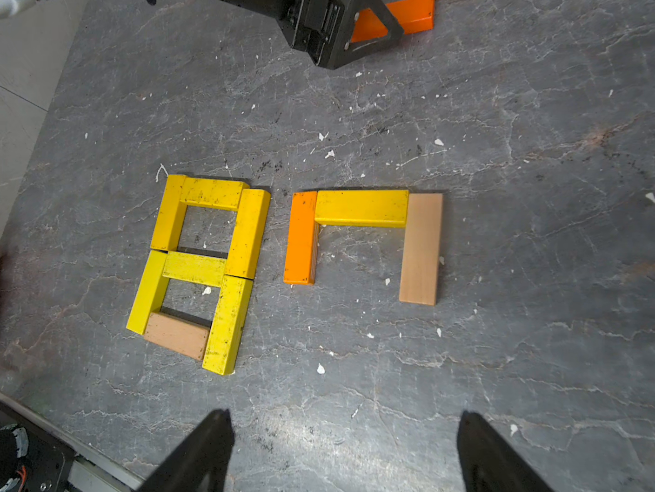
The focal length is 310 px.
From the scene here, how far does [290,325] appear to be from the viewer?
0.311 m

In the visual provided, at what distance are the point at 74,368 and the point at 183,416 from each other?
0.641 feet

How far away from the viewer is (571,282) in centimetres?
22.2

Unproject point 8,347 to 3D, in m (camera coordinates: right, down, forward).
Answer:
(-0.468, 0.140, 0.493)

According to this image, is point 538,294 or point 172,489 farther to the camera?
point 538,294

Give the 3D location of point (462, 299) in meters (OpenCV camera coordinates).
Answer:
(0.112, 0.042, 0.252)

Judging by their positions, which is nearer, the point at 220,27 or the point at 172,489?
the point at 172,489

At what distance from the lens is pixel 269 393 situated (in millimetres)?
304

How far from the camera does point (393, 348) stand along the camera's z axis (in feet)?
0.873

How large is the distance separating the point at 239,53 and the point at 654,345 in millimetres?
511

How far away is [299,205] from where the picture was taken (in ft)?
1.053

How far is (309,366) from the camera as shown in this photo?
0.294 metres

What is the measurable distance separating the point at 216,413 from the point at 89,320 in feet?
1.483

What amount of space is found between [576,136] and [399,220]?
0.156 meters

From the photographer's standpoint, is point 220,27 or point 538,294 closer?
point 538,294

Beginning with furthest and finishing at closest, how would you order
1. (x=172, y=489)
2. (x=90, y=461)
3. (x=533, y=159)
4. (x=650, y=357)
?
(x=90, y=461)
(x=533, y=159)
(x=650, y=357)
(x=172, y=489)

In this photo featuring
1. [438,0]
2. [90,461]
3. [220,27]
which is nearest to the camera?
[438,0]

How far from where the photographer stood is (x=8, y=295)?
52.4 centimetres

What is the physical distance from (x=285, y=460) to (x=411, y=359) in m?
0.143

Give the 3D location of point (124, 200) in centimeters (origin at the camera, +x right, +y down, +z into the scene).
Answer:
(-28.2, -5.9, 45.9)

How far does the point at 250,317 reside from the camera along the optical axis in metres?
0.332

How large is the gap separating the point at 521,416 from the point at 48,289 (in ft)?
2.001

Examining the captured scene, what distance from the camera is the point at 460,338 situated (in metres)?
0.246
